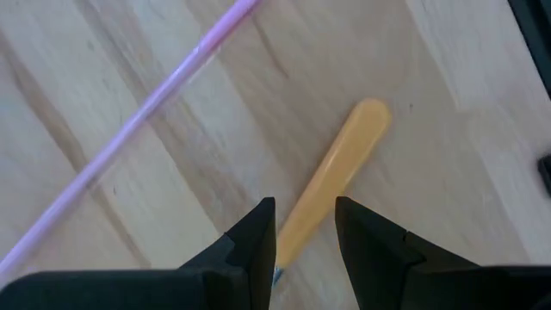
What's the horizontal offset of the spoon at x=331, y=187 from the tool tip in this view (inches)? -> 0.7 in right
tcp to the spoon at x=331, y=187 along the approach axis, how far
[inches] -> about 1.2 in
